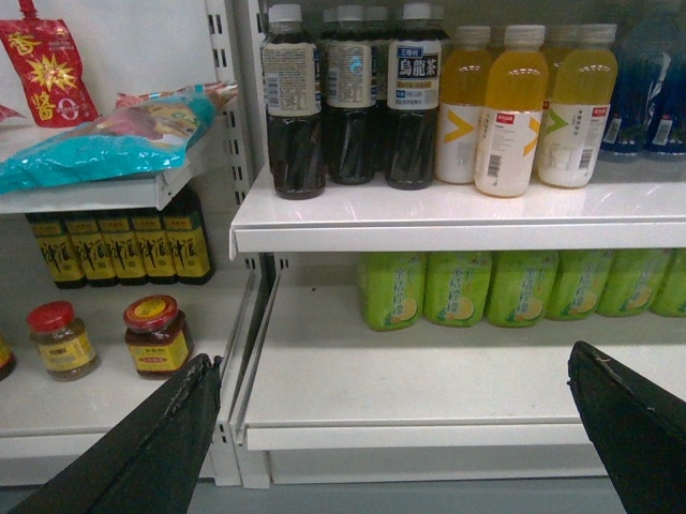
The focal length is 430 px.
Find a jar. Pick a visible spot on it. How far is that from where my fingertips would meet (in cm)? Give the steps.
Where the fingertips would meet: pixel (387, 363), depth ≈ 10.0 cm
Jar: pixel (58, 332), depth ≈ 60.0 cm
Ahead = object depth - fingertip depth = 60.0 - 10.0 = 50.0 cm
Right of the fingertips ≈ -41.4 cm
Down from the fingertips ≈ 7.1 cm
Straight-line distance = √(ahead² + right² + down²) = √(50.0² + (-41.4)² + 7.1²) = 65.3 cm
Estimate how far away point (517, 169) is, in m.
0.508
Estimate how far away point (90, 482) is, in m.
0.064
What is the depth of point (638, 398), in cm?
7.8
